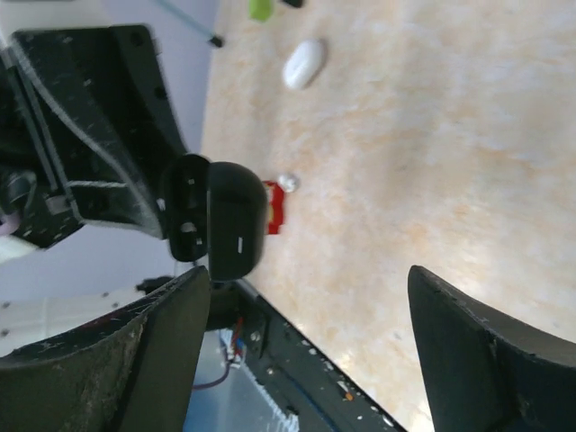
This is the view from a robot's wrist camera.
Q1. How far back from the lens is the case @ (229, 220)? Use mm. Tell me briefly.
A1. Estimated at 172 millimeters.

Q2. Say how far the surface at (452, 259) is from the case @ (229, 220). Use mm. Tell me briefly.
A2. The distance is about 214 millimeters.

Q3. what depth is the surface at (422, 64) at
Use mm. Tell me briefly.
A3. It's 337 millimeters away.

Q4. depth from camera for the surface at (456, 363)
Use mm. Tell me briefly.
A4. The depth is 95 millimeters.

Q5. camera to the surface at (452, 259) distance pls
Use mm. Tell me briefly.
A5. 310 millimeters.

